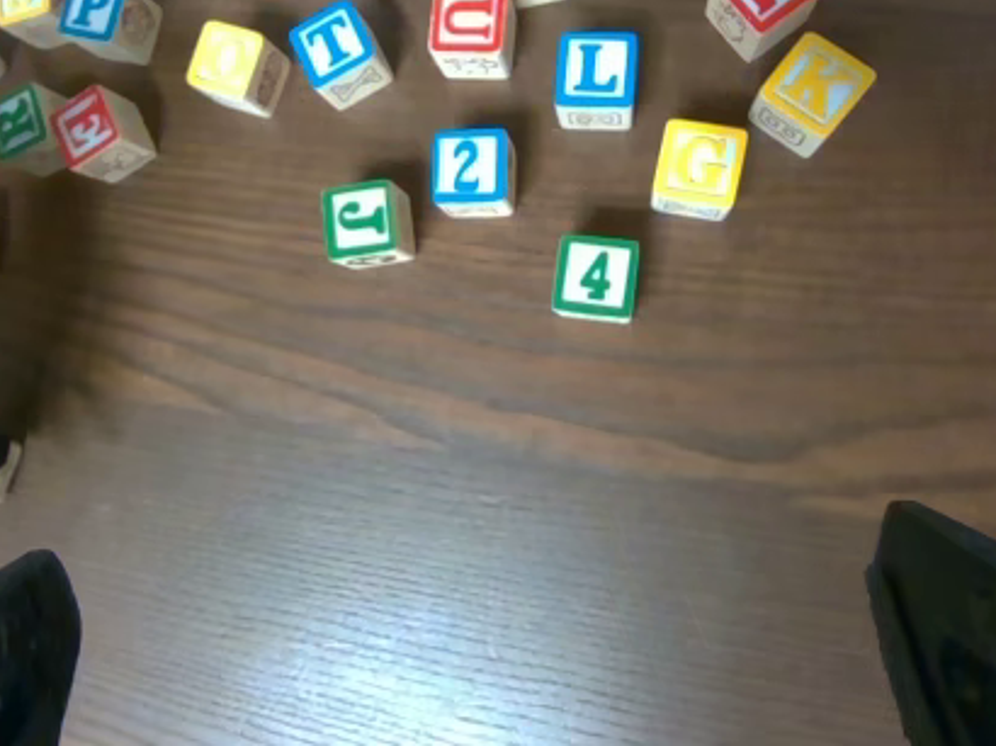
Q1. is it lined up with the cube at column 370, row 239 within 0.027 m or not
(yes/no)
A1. No.

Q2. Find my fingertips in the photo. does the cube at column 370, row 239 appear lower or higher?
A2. Higher.

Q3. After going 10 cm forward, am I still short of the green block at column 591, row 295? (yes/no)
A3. Yes.

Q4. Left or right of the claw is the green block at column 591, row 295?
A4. right

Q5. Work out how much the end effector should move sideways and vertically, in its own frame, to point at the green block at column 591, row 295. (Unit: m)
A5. 0.054 right, 0.050 down

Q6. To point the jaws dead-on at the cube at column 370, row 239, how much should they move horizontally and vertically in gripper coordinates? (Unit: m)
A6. 0.033 left, 0.038 down

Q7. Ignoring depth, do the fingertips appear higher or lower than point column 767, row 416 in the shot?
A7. Lower.

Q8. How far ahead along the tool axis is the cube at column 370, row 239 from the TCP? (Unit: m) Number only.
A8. 0.232

